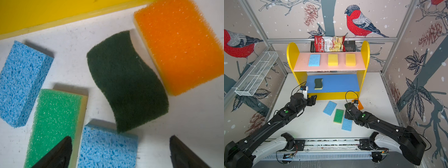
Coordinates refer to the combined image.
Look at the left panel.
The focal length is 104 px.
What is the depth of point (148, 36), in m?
0.133
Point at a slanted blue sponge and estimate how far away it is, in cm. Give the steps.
Pixel: (19, 83)
Edge pixels: (3, 120), (34, 49)
Span in pixels = sqrt((34 - 3)**2 + (120 - 49)**2) = 77 px
Physical span ~ 12.0 cm
Distance = focal length * physical span / span in pixels = 104 * 12.0 / 77 = 16.2 cm
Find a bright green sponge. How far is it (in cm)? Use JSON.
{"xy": [56, 122], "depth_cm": 14.4}
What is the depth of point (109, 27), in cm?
16.6
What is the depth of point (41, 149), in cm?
14.4
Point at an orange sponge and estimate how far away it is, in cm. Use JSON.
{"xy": [181, 43], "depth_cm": 12.2}
